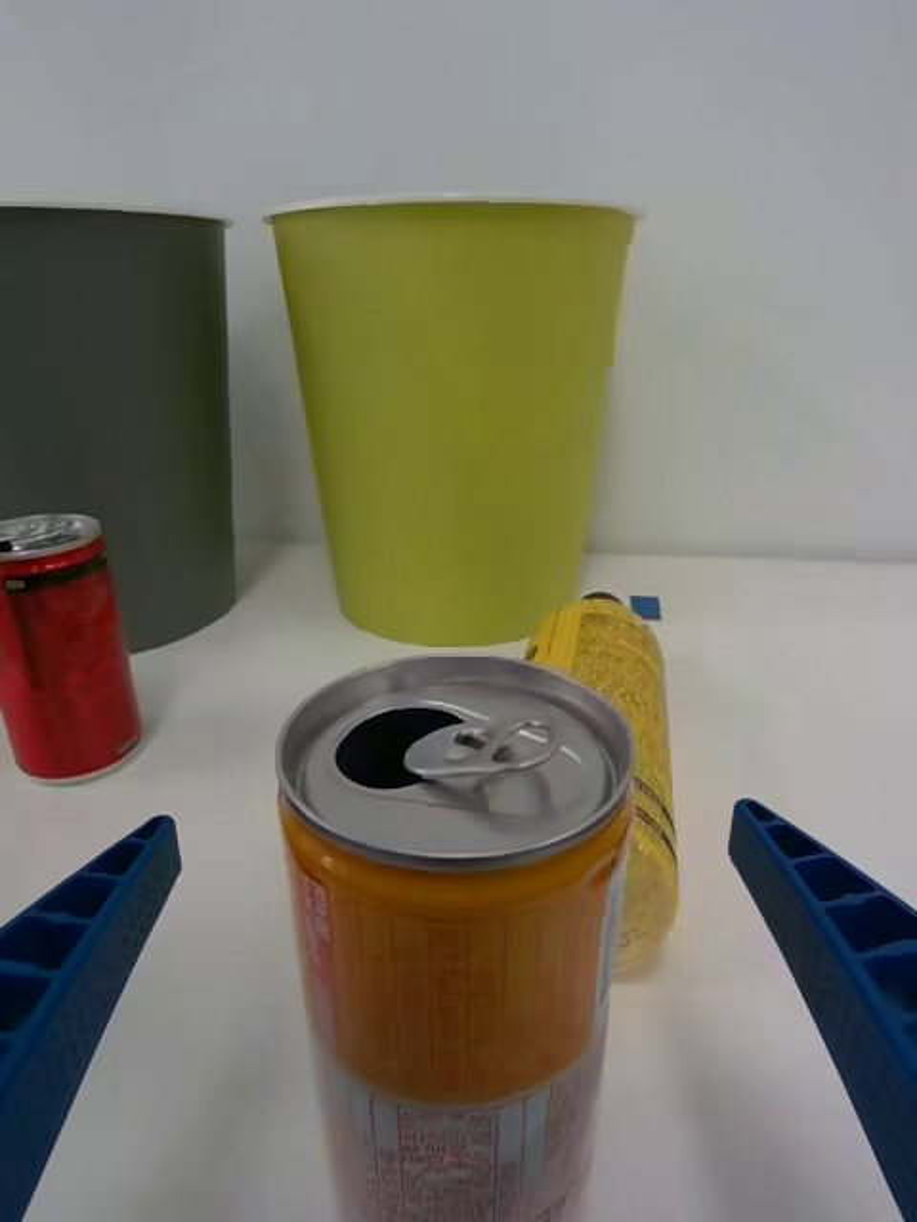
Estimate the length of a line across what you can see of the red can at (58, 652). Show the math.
True span ≈ 11.1 cm
Edges: (32, 517), (82, 777)
Span in the image = √((82 - 32)² + (777 - 517)²) = 265 px
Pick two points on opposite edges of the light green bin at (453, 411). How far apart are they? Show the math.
True span ≈ 16.6 cm
Edges: (306, 423), (602, 423)
Span in the image = 602 - 306 = 296 px
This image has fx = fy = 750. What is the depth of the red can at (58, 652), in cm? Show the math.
Distance = focal length · true span / span in the image = 750 · 11.1 / 265 = 31.4 cm
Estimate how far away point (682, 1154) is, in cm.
18.3
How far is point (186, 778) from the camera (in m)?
0.322
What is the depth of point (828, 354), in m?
0.505
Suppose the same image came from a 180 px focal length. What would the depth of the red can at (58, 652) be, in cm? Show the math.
Distance = focal length · true span / span in the image = 180 · 11.1 / 265 = 7.5 cm
